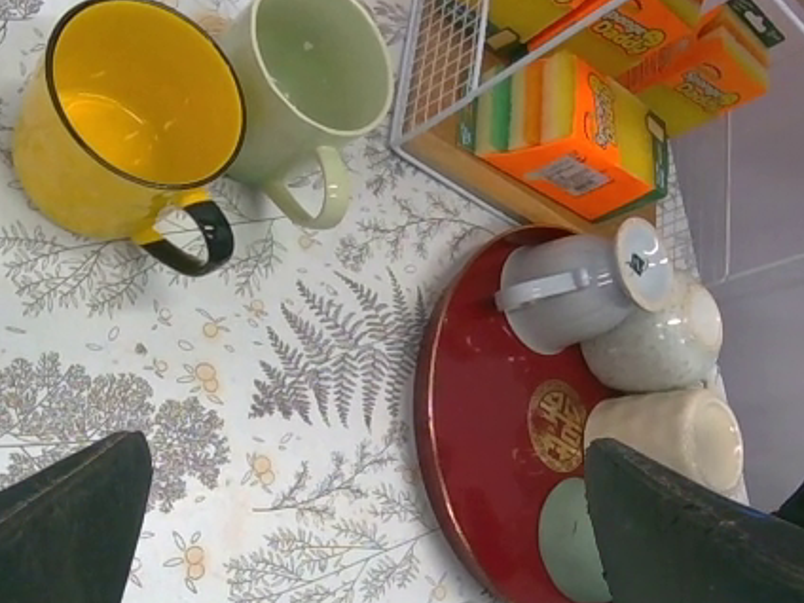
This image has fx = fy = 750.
### Were the white mug at <683, 429> and the yellow mug at <131, 122> swapped, would the camera then see the yellow mug at <131, 122> to the left or right of the white mug at <683, 429>?
right

### Of the yellow mug at <131, 122> or the white mug at <683, 429>, which would a left-moving sweep hit last?
the yellow mug

